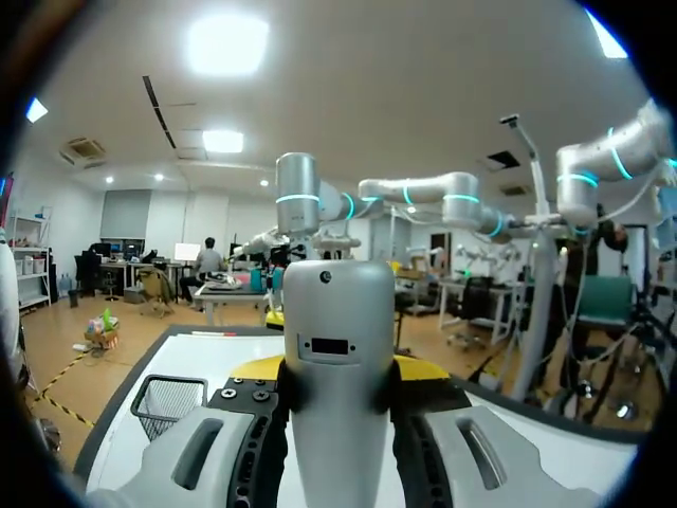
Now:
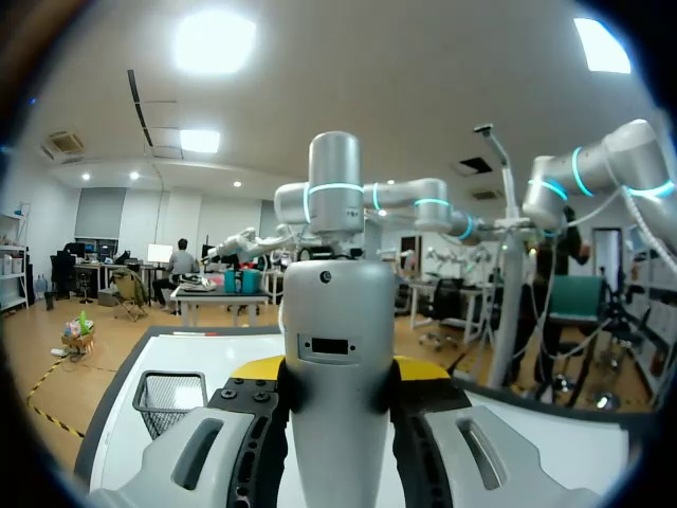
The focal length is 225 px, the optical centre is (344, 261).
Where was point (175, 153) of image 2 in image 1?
[199, 155]
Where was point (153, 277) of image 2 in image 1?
[181, 275]
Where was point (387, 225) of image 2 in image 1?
[416, 222]
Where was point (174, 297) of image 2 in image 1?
[198, 296]
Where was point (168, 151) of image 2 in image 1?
[192, 153]
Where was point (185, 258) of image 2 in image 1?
[213, 257]
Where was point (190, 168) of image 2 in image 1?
[216, 169]
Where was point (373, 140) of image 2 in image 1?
[399, 135]
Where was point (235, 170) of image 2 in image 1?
[261, 170]
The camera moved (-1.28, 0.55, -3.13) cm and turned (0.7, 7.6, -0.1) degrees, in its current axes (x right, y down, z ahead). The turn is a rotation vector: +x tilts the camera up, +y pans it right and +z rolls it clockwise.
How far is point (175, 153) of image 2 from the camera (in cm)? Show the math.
Match in image 1: (199, 155)
Lens distortion: too large to triangulate
Estimated depth ≈ 256.0 cm
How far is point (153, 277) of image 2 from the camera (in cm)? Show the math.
Match in image 1: (181, 275)
Lens distortion: too large to triangulate
Estimated depth ≈ 330.5 cm
